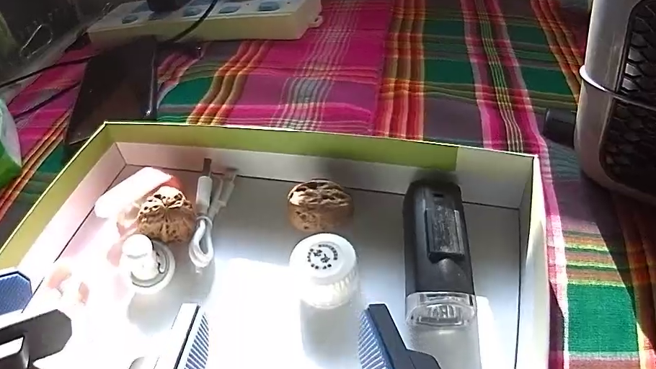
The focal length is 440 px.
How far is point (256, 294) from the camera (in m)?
0.196
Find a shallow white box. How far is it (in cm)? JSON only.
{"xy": [534, 268], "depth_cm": 15.3}
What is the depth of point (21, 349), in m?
0.120
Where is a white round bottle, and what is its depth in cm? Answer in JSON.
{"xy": [323, 268], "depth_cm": 17.7}
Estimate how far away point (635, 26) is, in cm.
13.1
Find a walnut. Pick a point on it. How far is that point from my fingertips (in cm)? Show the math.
Where the fingertips would meet: pixel (283, 326), depth ~ 12.9 cm
Walnut: pixel (319, 206), depth ~ 19.5 cm
Forward = object depth - fingertip depth = 19.5 - 12.9 = 6.6 cm
Right of the fingertips ~ 1.7 cm
Down from the fingertips ~ -3.6 cm
Total distance = sqrt(forward**2 + right**2 + down**2) = sqrt(6.6**2 + 1.7**2 + (-3.6)**2) = 7.7 cm
